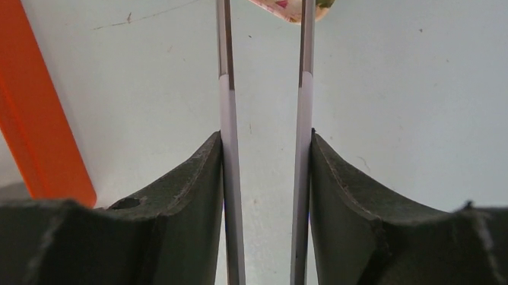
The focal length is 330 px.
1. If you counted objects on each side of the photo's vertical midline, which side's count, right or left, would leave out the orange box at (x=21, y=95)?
Right.
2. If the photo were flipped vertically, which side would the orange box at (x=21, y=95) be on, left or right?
Left.
